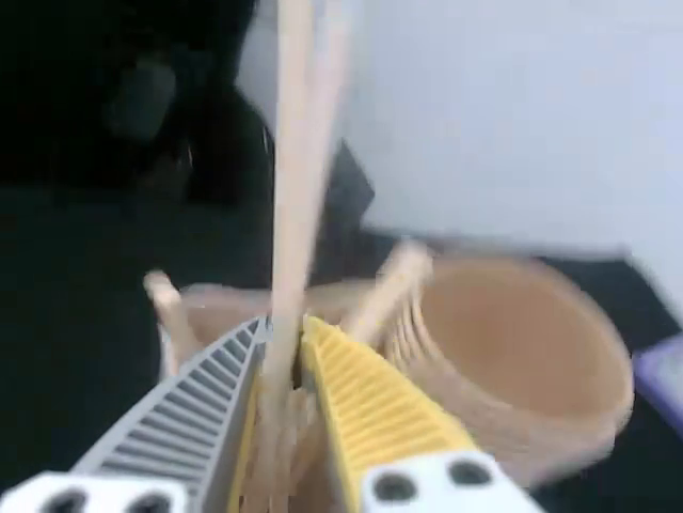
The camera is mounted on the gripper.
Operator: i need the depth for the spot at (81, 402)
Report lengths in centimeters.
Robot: approx. 28.6 cm
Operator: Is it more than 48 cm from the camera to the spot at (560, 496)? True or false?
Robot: false
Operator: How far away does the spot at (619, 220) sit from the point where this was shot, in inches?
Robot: approx. 26.8 in
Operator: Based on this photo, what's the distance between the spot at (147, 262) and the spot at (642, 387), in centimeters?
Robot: approx. 46.7 cm
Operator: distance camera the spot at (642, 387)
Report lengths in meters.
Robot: approx. 0.465 m
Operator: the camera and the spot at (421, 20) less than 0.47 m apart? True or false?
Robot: false
